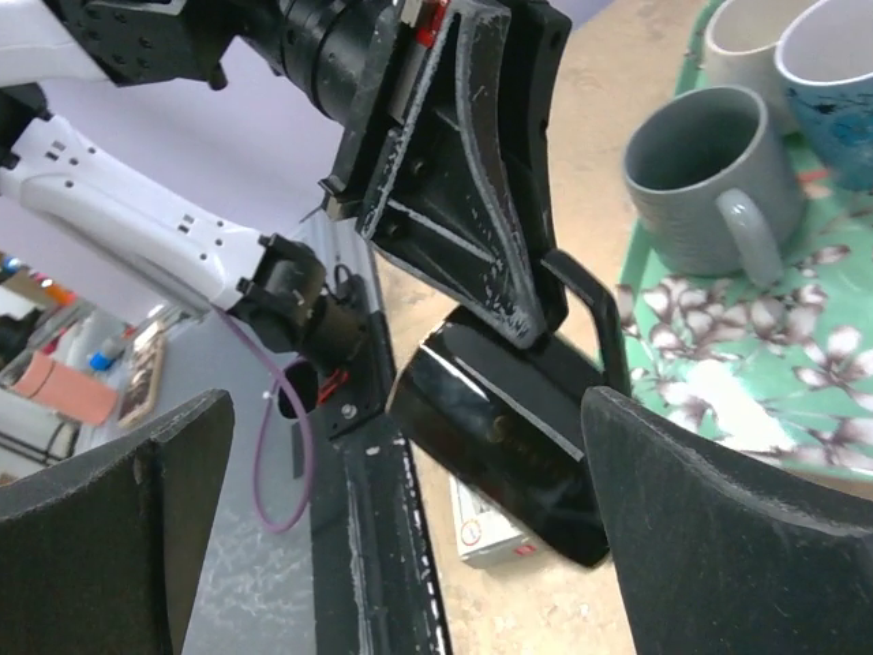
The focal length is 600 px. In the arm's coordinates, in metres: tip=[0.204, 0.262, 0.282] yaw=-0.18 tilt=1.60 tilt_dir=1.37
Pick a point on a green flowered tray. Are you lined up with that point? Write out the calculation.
Green flowered tray: at (817, 371)
Going straight down, the gripper lands at: (703, 626)
Gap right in the image ≈ 0.103 m
Gap up in the image ≈ 0.120 m
Image right, in the arm's axes = (cos(yaw), sin(yaw)) = (cos(-0.18), sin(-0.18)) = (0.984, -0.179)
Image up, in the arm's axes = (-sin(yaw), cos(yaw)) = (0.179, 0.984)
Move = gap right · image right + gap up · image up = 0.103 · (0.984, -0.179) + 0.120 · (0.179, 0.984) = (0.123, 0.100) m
New position = tip + move = (0.204, 0.262) + (0.123, 0.100) = (0.327, 0.362) m
Distance to move = √(0.123² + 0.100²) = 0.159 m
Lined up (within 0.02 m)? 0.159 ≥ 0.02, so no
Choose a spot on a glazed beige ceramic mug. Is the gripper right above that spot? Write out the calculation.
Glazed beige ceramic mug: at (733, 57)
Going straight down, the gripper lands at: (703, 626)
Gap right in the image ≈ 0.142 m
Gap up in the image ≈ 0.305 m
Image right, in the arm's axes = (cos(yaw), sin(yaw)) = (cos(-0.18), sin(-0.18)) = (0.984, -0.179)
Image up, in the arm's axes = (-sin(yaw), cos(yaw)) = (0.179, 0.984)
Move = gap right · image right + gap up · image up = 0.142 · (0.984, -0.179) + 0.305 · (0.179, 0.984) = (0.194, 0.275) m
New position = tip + move = (0.204, 0.262) + (0.194, 0.275) = (0.398, 0.537) m
Distance to move = √(0.194² + 0.275²) = 0.337 m
Lined up (within 0.02 m)? 0.337 ≥ 0.02, so no
